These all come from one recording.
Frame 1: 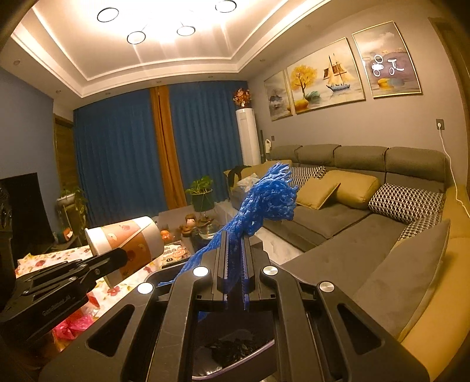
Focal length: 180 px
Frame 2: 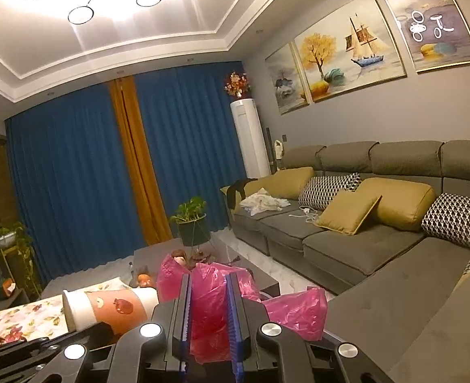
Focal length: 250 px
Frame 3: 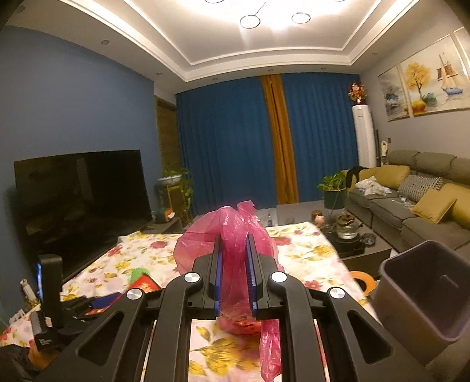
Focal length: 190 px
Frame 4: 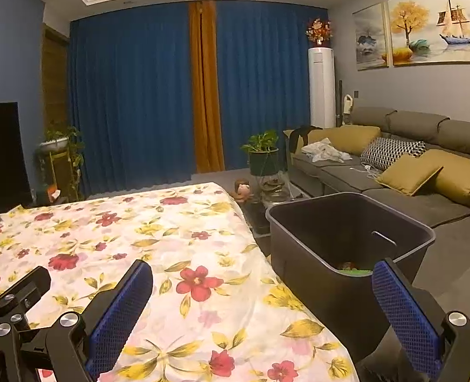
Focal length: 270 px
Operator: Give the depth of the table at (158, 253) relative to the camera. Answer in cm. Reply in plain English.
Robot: The depth is 45 cm.
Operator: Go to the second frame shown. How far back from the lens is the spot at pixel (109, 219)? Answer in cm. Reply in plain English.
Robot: Around 297 cm.
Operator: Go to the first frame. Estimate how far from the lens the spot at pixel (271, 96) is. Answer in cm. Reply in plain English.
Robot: I'd say 282 cm.
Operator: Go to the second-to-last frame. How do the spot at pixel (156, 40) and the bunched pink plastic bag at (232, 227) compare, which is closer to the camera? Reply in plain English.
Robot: The bunched pink plastic bag at (232, 227) sits closer.
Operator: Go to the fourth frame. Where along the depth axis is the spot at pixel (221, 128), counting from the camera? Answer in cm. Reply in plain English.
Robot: Looks like 341 cm.
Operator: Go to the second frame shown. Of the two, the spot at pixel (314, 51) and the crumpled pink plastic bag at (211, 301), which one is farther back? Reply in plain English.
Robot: I'd go with the spot at pixel (314, 51).
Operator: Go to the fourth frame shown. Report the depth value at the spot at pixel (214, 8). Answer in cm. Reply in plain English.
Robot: The camera is 294 cm from the spot at pixel (214, 8).
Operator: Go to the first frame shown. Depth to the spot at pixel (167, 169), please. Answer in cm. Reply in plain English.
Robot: 311 cm or so.
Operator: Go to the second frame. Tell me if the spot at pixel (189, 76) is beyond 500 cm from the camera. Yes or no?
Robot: no
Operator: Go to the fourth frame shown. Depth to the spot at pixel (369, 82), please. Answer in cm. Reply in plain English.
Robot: Approximately 269 cm.
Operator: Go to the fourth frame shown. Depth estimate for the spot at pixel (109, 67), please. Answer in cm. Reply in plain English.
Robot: I'd estimate 291 cm.
